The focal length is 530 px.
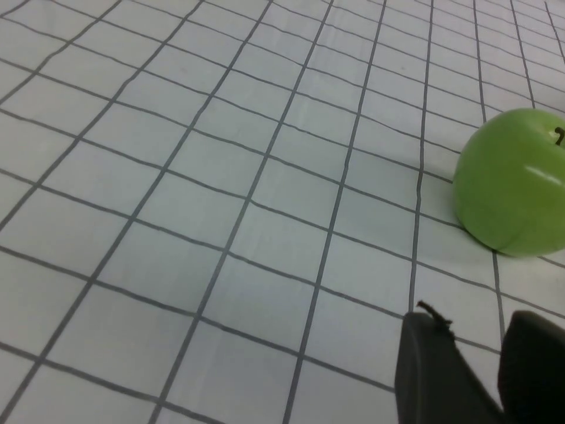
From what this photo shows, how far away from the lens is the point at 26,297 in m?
0.216

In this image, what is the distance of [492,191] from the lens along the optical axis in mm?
287

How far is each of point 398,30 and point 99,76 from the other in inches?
11.31

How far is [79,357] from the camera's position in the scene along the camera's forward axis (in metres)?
0.206

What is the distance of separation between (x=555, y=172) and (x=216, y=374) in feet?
0.638

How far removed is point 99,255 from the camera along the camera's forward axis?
0.239 metres

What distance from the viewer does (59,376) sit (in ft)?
0.653

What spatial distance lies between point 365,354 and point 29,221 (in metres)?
0.165

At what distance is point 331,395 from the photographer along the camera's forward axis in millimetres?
225

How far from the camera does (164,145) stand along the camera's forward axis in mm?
300

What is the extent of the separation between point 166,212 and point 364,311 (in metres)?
0.110

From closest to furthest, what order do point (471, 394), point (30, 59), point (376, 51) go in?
point (471, 394) → point (30, 59) → point (376, 51)

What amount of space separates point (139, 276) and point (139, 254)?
12mm

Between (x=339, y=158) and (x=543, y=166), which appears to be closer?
(x=543, y=166)

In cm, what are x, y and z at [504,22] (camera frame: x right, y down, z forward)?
(23.4, -20.1, 57.6)

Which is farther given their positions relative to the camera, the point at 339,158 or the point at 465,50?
the point at 465,50

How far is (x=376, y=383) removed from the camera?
235mm

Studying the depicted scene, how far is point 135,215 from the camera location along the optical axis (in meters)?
0.260

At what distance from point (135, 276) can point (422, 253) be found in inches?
6.17

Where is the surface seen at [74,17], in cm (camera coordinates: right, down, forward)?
(-14.1, -13.2, 36.1)

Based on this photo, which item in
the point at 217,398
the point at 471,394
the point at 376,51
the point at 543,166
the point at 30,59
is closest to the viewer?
the point at 471,394

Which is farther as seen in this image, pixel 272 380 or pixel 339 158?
pixel 339 158

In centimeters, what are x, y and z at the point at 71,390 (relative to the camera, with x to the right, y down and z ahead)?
(-7.9, 6.7, 19.7)
